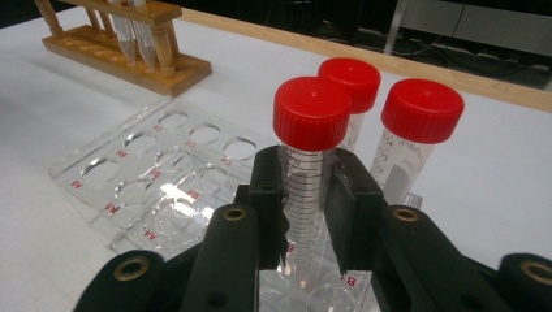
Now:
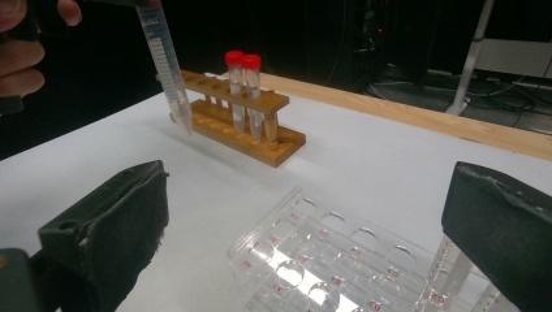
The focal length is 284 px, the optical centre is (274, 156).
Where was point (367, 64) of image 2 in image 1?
[302, 18]
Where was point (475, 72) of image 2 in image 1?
[401, 31]
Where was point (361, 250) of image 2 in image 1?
[233, 159]
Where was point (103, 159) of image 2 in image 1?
out of view
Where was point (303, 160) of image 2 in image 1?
[207, 90]
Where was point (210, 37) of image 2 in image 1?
out of view
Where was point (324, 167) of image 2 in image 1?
[230, 96]
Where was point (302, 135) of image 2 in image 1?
[207, 63]
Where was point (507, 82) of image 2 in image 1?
[426, 43]
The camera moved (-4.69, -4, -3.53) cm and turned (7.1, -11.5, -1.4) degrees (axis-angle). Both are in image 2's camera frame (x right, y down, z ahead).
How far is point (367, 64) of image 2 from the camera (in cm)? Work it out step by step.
Match in image 1: (302, 18)
Lens distortion: small
With the camera's turn undone = (302, 18) rotated by (-7.1, 11.5, 1.4) degrees = (362, 56)
Shift in y = 56 - 64 = -8 px, too small to triangulate
Estimated depth ~ 181.7 cm
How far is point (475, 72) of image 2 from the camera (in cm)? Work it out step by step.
Match in image 1: (401, 31)
Lens distortion: small
With the camera's turn undone = (401, 31) rotated by (-7.1, 11.5, 1.4) degrees = (472, 63)
Shift in y = 63 - 72 = -9 px, too small to triangulate
Estimated depth ~ 177.2 cm
